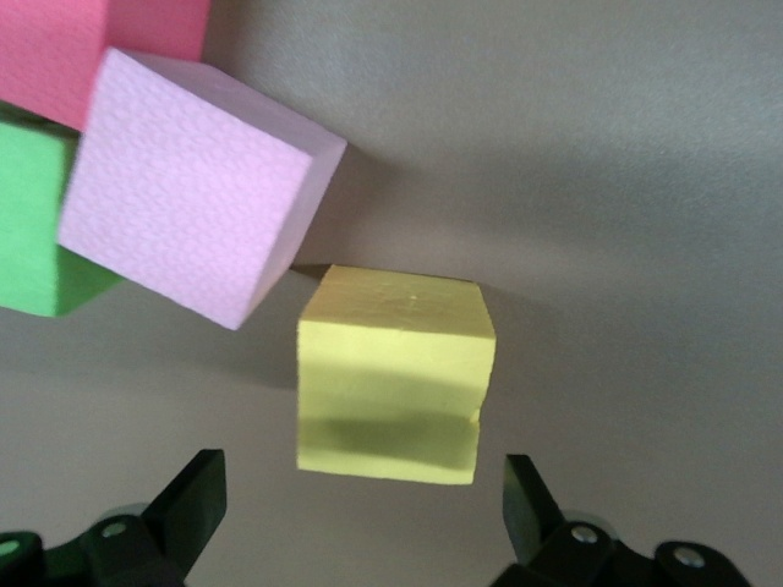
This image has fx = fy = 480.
The side of the image the pink block at x=200, y=180 must move toward to reach the yellow block at x=398, y=345 is the right.
the on-screen vertical direction for getting the pink block at x=200, y=180 to the yellow block at x=398, y=345 is down
